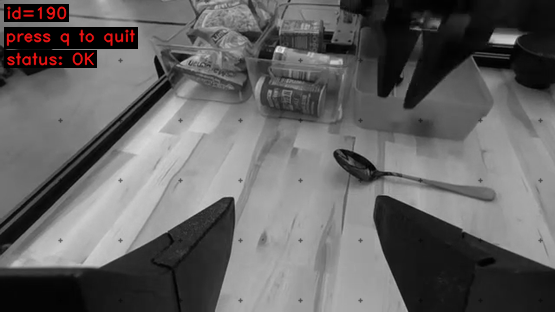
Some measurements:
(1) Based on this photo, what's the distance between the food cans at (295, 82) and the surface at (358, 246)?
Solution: Roughly 0.26 m.
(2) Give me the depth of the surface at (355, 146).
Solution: That's 0.41 m.
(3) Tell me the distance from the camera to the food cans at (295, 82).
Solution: The food cans at (295, 82) sit about 0.44 m away.
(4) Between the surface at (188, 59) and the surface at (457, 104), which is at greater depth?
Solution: Farther: the surface at (188, 59)
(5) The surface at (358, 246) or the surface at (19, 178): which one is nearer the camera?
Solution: The surface at (358, 246) is nearer.
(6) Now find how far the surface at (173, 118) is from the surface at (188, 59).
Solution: About 0.11 m.
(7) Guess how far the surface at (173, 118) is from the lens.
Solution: 0.48 m.
